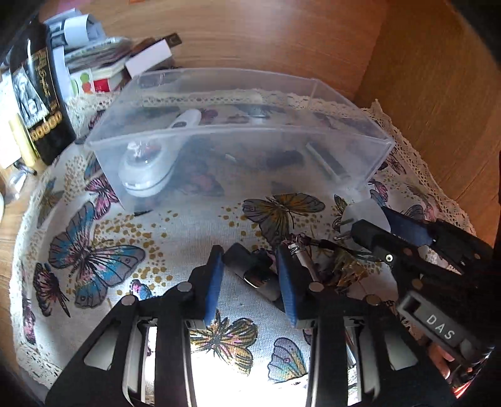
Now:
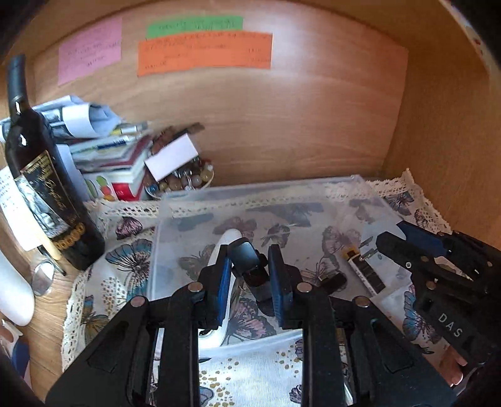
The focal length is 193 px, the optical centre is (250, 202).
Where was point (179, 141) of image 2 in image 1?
[157, 45]
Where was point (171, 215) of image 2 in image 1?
[141, 105]
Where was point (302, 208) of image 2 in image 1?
[265, 107]
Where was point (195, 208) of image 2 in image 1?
[162, 98]
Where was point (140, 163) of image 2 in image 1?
[121, 65]
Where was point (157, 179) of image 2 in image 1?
[133, 76]
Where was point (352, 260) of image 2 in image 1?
[310, 144]
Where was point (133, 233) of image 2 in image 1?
hidden
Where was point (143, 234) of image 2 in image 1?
hidden
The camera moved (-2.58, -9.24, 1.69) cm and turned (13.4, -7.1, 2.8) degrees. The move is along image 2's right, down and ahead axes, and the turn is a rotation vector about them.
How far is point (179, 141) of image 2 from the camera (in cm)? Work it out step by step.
In image 1: (157, 45)
Lens distortion: too large to triangulate
Depth ≈ 22.8 cm
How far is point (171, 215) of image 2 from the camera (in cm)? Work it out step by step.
In image 1: (141, 105)
Lens distortion: too large to triangulate
Depth ≈ 23.9 cm
